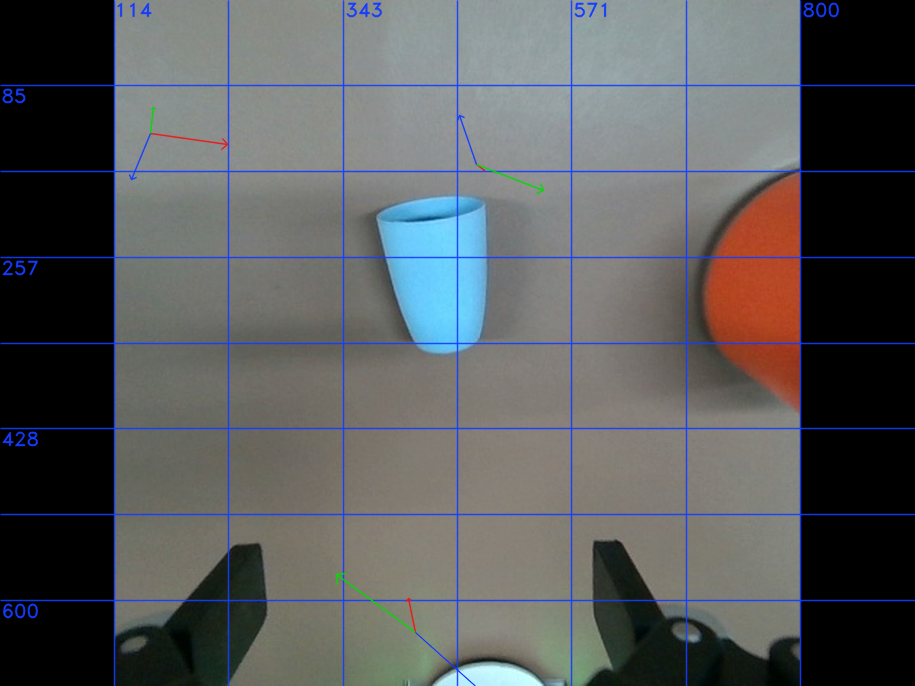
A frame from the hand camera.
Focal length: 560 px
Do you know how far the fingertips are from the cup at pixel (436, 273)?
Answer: 250 millimeters
